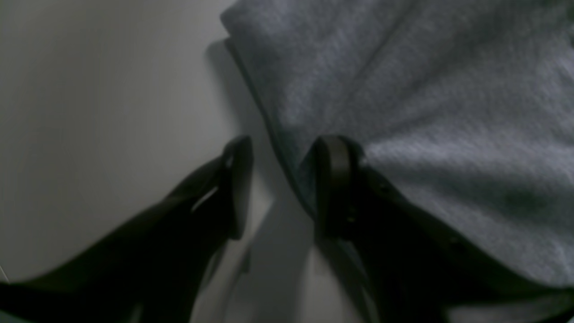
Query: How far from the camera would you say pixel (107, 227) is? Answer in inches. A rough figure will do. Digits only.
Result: 5
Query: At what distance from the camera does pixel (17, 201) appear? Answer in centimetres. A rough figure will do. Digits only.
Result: 12
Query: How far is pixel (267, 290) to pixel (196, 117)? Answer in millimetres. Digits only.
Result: 95
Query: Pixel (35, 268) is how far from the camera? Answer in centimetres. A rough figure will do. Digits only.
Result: 12
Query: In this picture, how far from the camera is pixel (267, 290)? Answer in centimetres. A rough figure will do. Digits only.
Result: 12
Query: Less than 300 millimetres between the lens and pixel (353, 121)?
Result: Yes
